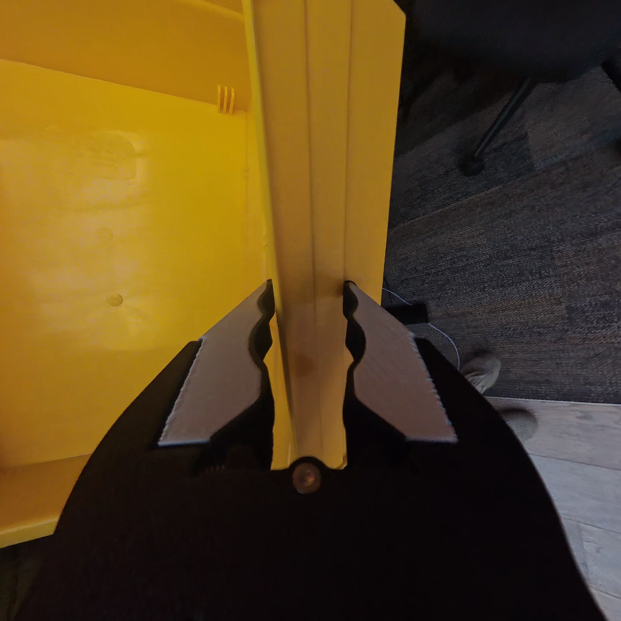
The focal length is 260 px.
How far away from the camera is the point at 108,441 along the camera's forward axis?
62 millimetres

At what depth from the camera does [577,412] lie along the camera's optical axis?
765 millimetres

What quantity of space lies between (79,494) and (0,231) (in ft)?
0.594

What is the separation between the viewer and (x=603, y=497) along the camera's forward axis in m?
0.725

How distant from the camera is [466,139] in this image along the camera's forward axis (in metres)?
0.994

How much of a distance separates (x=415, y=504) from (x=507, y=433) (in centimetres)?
3.3

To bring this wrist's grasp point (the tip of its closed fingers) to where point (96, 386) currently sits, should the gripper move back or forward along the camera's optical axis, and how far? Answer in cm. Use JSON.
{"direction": "forward", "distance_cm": 3.0}

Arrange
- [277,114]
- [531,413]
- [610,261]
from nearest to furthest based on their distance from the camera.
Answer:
[277,114], [610,261], [531,413]

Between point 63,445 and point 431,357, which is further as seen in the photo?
point 63,445

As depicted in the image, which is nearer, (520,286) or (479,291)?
(520,286)

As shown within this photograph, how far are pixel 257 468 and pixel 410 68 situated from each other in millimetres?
1621

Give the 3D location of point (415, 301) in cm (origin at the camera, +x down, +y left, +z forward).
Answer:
(-3.9, -44.6, 110.8)

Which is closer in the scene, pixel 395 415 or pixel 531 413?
pixel 395 415

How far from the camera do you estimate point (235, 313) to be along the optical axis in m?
0.107

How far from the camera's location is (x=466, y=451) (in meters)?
0.060

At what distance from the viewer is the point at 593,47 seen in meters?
0.459

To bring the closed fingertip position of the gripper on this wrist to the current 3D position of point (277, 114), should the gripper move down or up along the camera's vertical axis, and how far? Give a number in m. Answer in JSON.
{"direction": "up", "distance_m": 0.059}

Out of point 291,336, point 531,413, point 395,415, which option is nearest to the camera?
point 395,415

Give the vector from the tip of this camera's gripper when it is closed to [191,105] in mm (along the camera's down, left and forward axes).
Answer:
(-124, 80, 23)

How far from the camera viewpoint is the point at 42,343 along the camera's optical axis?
0.545ft

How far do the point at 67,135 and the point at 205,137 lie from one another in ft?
0.254

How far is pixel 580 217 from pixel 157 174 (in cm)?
110.7

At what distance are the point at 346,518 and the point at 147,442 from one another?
0.048 metres

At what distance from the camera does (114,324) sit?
18.1 cm

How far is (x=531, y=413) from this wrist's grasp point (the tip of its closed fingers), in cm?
104.3

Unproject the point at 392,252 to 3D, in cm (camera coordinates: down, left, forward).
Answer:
(-26.4, -37.3, 119.1)

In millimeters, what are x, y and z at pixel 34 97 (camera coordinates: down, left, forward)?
(-117, 152, 143)
